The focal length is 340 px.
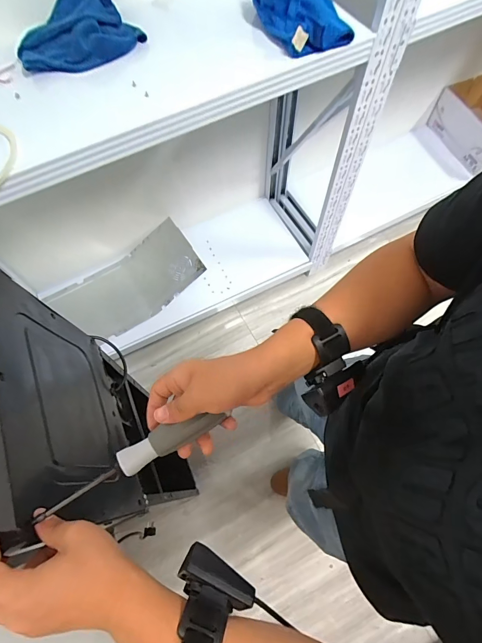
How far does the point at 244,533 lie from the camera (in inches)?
44.12

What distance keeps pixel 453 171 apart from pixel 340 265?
646mm

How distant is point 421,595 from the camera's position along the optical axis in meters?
0.260

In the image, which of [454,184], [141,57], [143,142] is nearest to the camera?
[143,142]

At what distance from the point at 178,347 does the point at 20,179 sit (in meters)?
0.885

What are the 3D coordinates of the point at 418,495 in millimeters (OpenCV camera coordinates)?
(130, 127, 246)

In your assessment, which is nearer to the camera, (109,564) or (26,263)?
(109,564)

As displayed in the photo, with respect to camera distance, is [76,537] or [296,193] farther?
[296,193]

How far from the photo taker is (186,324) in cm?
141.7

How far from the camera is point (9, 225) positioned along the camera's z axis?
3.743 feet

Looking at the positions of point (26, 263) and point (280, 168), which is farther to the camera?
point (280, 168)

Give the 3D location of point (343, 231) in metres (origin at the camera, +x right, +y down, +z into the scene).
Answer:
(0.458, -0.396, 1.561)

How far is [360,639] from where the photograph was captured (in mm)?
1015

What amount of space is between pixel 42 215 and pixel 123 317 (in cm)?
43.6

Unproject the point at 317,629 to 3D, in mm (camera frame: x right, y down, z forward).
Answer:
(240, 965, 1022)

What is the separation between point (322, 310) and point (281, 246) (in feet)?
4.022

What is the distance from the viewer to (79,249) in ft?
4.342

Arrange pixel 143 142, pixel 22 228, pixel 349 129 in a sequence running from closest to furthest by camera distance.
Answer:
1. pixel 143 142
2. pixel 349 129
3. pixel 22 228

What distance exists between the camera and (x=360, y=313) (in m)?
0.332

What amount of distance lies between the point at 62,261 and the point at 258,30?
99.4 centimetres

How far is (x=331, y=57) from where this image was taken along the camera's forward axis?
0.747 metres

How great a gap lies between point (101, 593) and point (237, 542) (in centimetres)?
101.1

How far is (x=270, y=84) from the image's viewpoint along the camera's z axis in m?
0.728
